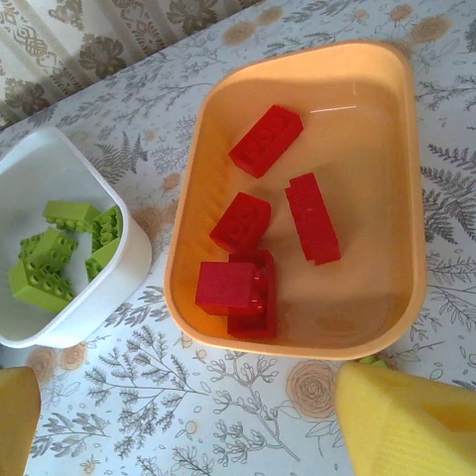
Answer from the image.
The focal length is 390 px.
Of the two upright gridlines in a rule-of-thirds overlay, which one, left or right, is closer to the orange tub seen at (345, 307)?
right
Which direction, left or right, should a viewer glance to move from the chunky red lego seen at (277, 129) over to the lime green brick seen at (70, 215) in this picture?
left
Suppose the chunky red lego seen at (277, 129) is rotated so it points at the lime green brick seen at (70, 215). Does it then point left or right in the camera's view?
left
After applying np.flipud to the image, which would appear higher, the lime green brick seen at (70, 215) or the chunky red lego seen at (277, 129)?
the lime green brick
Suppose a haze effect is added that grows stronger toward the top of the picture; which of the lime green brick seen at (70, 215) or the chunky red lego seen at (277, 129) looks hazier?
the chunky red lego
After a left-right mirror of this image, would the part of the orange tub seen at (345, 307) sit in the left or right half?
left
